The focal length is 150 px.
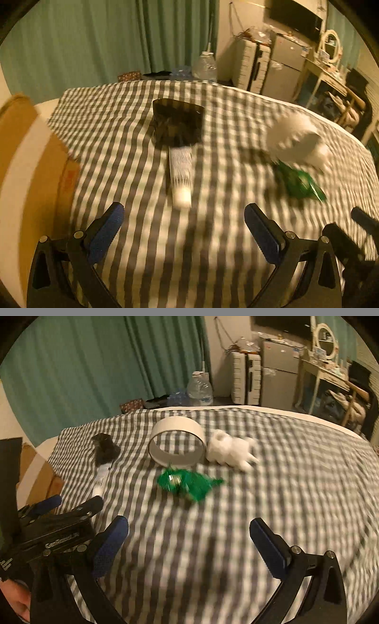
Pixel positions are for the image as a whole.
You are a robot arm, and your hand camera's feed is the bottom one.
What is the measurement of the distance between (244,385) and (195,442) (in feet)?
4.375

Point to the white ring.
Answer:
(176, 441)

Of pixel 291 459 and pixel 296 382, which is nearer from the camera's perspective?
pixel 291 459

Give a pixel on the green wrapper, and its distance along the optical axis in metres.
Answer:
(187, 483), 0.175 metres

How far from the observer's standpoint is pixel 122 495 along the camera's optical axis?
21.6 cm

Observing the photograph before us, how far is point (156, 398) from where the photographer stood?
187.9cm

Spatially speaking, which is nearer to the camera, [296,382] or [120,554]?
[120,554]

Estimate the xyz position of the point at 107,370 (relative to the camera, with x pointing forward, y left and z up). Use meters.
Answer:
(1.028, 0.802, 0.990)

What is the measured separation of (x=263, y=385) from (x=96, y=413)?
1569mm

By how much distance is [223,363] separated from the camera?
136.4 centimetres

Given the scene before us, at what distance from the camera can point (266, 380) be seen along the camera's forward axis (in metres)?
1.082

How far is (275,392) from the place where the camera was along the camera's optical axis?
45.46 inches

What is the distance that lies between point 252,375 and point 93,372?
142.4 cm

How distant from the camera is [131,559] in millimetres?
152

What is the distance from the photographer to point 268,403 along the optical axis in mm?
1290

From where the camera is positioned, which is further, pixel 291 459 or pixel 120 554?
pixel 291 459

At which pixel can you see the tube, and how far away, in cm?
[101,477], 23.1 cm

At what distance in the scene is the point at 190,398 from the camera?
1.322 meters

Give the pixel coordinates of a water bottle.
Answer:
(199, 388)

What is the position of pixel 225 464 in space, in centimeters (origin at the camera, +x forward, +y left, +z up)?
(22.0, -5.5, 1.0)

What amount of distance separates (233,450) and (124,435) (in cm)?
23.5
